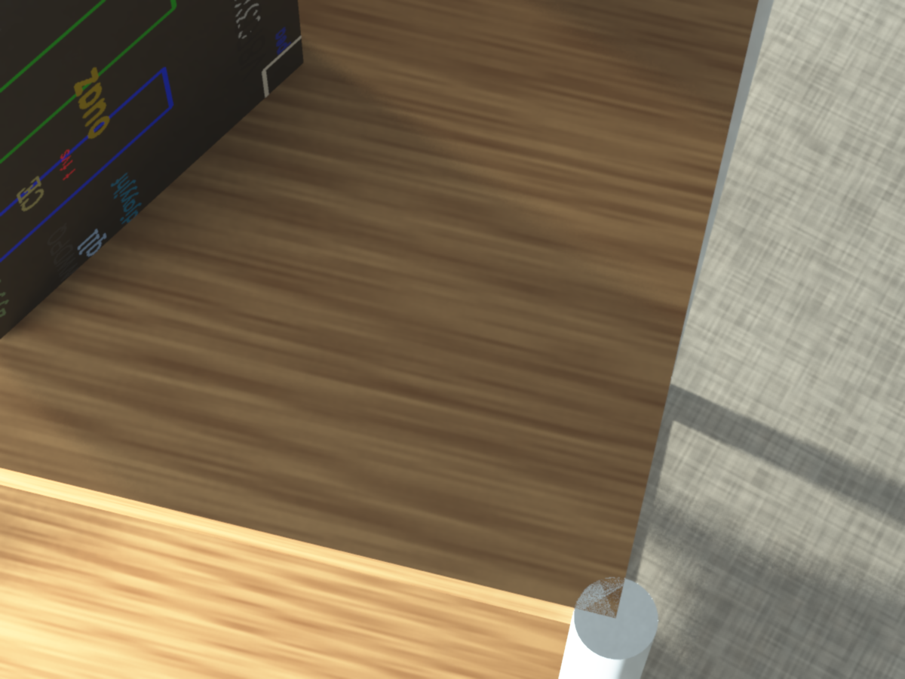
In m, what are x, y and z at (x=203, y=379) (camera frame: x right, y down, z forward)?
(-0.054, 0.009, 0.530)

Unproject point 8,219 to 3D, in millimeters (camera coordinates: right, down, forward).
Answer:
(-90, -24, 494)

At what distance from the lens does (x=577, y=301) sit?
1.766 feet

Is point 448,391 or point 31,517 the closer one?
point 448,391

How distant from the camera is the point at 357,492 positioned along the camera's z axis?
1.711 ft

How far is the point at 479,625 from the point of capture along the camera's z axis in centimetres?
74.1

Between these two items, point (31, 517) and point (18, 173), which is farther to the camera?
point (31, 517)

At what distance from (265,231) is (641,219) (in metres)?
0.08

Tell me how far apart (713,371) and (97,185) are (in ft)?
2.56

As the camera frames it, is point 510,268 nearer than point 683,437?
Yes

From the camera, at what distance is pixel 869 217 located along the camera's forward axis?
129.9 cm

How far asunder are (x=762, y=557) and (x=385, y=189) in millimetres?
717

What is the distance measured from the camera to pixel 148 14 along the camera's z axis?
480 millimetres

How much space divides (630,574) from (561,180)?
69.7cm

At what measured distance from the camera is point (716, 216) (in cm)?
129.9

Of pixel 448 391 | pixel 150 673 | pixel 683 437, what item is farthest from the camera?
pixel 683 437

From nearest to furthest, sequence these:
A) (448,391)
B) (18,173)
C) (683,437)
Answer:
(18,173) < (448,391) < (683,437)

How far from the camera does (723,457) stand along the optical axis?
49.17 inches

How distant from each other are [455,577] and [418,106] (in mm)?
111

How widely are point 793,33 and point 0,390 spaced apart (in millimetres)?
877

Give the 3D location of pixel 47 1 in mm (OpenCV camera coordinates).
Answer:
(-74, -61, 445)

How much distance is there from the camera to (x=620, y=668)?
0.52m

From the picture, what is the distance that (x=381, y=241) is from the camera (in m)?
0.54
